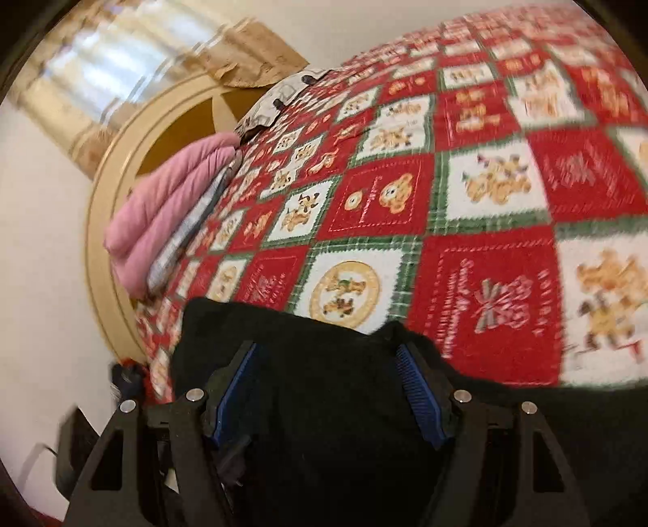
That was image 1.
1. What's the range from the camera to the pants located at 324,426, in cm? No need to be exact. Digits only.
11
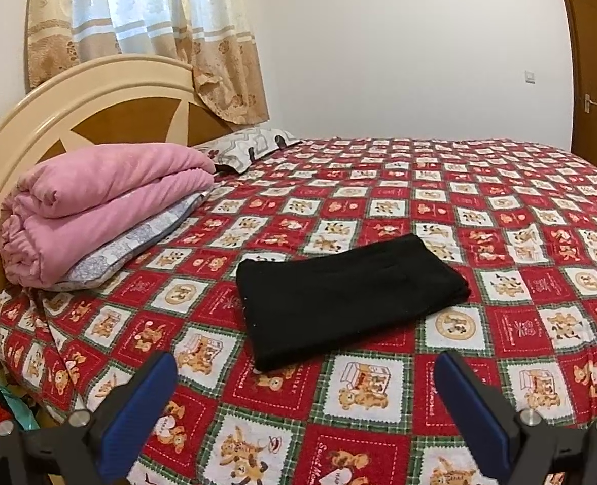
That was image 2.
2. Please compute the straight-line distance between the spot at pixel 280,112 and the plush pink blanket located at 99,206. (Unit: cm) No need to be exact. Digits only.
202
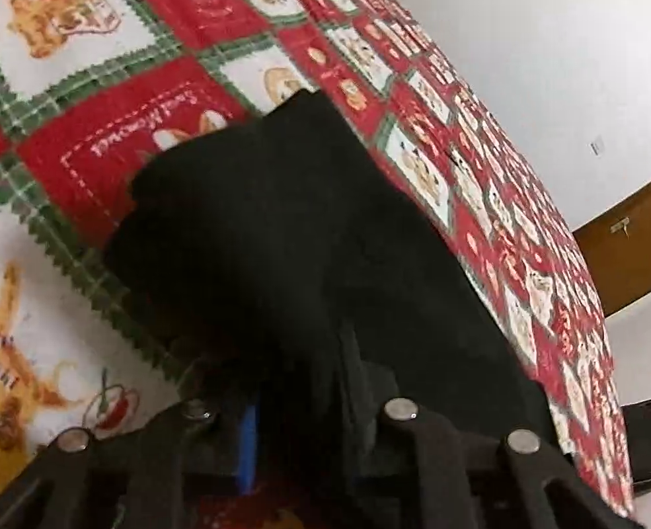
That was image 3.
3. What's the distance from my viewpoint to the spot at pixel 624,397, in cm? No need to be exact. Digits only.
209
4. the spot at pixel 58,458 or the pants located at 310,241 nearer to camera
spot at pixel 58,458
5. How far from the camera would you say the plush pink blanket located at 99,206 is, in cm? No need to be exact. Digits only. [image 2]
52
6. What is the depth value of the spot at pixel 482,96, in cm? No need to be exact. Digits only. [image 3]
203
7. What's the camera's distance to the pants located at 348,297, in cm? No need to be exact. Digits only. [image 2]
36
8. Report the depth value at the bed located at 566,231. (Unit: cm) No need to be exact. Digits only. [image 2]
46
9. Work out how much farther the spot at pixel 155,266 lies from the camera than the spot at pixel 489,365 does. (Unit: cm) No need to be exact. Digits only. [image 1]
44
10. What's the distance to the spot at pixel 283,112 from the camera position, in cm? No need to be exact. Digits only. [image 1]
83
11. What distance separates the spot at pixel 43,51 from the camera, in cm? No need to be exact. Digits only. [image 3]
10
